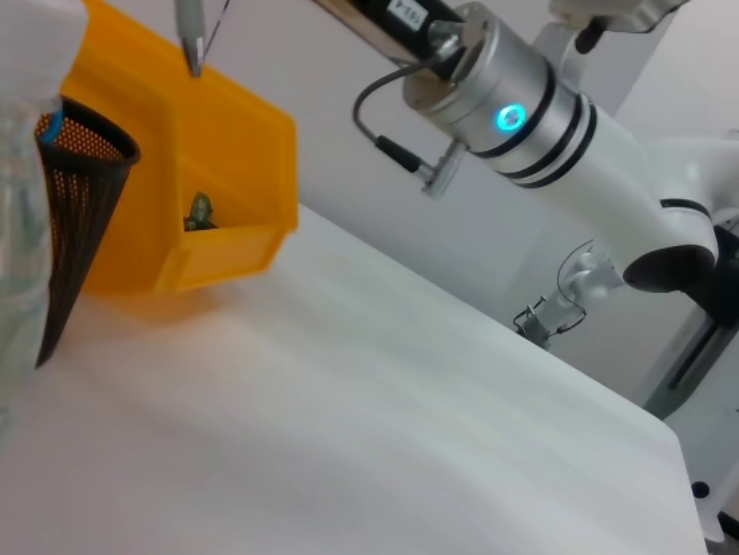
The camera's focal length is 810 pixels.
Say the depth of the point at (x=48, y=324). -> 35.4 cm or so.
Camera-to-point at (x=102, y=486) range? -> It's 31.6 cm away.
camera-to-point at (x=430, y=300) minus camera-to-point at (x=179, y=476)? -> Depth difference is 42.9 cm.
please estimate depth for the point at (x=254, y=236) -> Depth: 49.5 cm.
How far apart are the point at (x=102, y=486) and the point at (x=179, y=476) in real space, point to point? -> They're about 3.7 cm apart.
